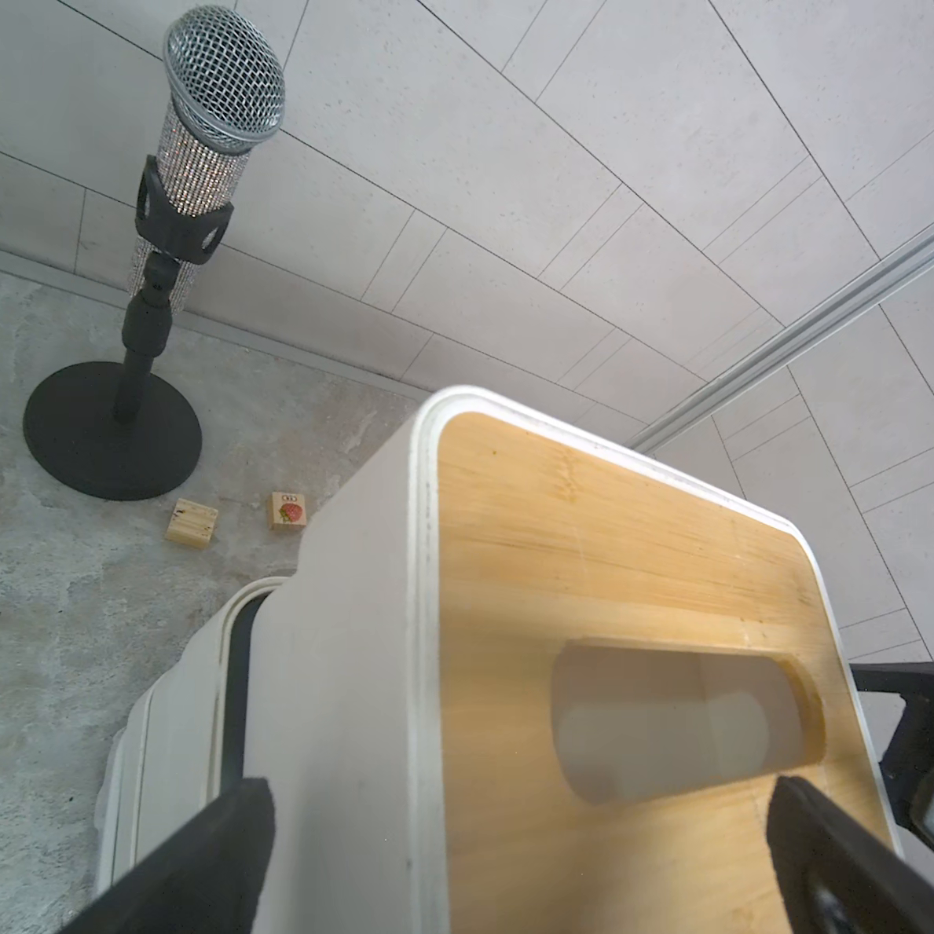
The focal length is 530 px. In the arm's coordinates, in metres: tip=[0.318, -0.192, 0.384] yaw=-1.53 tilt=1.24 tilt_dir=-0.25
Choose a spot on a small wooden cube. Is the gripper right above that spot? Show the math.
Small wooden cube: pixel (193, 518)
Spot straight below the gripper: (125, 893)
Gap right in the picture ≈ -0.048 m (as if seen from straight overhead; perspective puts the point's pixel right of the landing spot)
Gap up in the picture ≈ 0.226 m
Picture right, in the arm's axes = (cos(yaw), sin(yaw)) = (cos(-1.53), sin(-1.53)) = (0.041, -0.999)
Picture up, in the arm's axes = (-sin(yaw), cos(yaw)) = (0.999, 0.041)
Move = gap right × picture right + gap up × picture up = -0.048 × (0.041, -0.999) + 0.226 × (0.999, 0.041) = (0.224, 0.057) m
New position = tip + move = (0.318, -0.192) + (0.224, 0.057) = (0.542, -0.135) m
Distance to move = √(0.224² + 0.057²) = 0.231 m
Lined up (within 0.02 m)? 0.231 ≥ 0.02, so no
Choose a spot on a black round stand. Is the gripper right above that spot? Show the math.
Black round stand: pixel (115, 459)
Spot straight below the gripper: (125, 893)
Gap right in the picture ≈ -0.111 m
Gap up in the picture ≈ 0.250 m
Picture right, in the arm's axes = (cos(yaw), sin(yaw)) = (cos(-1.53), sin(-1.53)) = (0.041, -0.999)
Picture up, in the arm's axes = (-sin(yaw), cos(yaw)) = (0.999, 0.041)
Move = gap right × picture right + gap up × picture up = -0.111 × (0.041, -0.999) + 0.250 × (0.999, 0.041) = (0.245, 0.121) m
New position = tip + move = (0.318, -0.192) + (0.245, 0.121) = (0.563, -0.071) m
Distance to move = √(0.245² + 0.121²) = 0.273 m
Lined up (within 0.02 m)? 0.273 ≥ 0.02, so no
